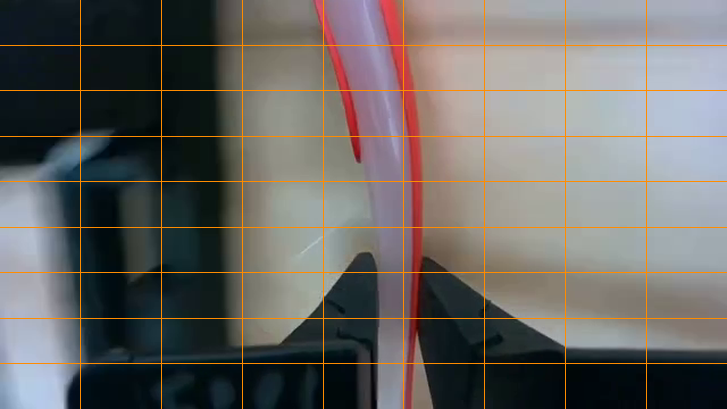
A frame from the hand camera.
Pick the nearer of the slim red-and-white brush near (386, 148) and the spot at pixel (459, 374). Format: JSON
{"result": "spot at pixel (459, 374)"}

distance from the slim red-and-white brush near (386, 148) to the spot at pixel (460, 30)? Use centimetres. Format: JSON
{"result_cm": 4.3}

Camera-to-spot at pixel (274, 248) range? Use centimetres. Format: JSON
{"result_cm": 15.2}

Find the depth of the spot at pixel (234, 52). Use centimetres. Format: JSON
{"result_cm": 14.2}

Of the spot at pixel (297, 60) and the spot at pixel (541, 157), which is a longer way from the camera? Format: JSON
{"result": "spot at pixel (297, 60)"}

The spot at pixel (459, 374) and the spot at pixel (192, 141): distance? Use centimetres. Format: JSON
{"result_cm": 12.2}

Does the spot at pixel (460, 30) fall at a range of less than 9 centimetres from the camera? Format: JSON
{"result": false}

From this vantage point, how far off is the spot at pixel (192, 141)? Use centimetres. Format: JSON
{"result_cm": 13.8}

